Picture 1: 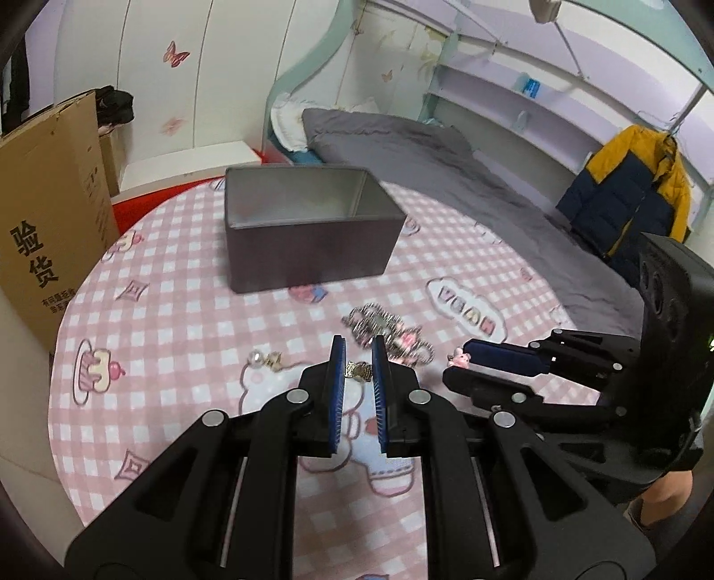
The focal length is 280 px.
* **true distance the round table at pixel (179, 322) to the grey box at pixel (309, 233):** 118 millimetres.
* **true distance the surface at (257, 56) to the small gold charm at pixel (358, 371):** 1391 millimetres.
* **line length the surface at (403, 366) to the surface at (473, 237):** 322 millimetres.
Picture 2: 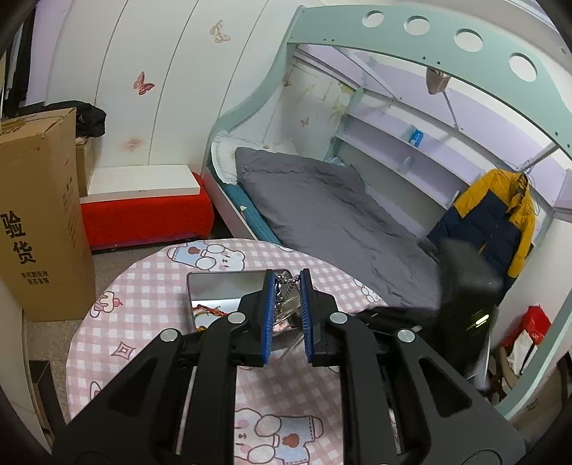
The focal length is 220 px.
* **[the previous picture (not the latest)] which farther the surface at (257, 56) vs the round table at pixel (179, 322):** The surface at (257, 56).
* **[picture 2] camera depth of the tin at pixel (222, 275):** 263 millimetres.
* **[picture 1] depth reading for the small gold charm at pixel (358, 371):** 184 millimetres.
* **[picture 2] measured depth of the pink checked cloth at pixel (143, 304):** 233 millimetres.
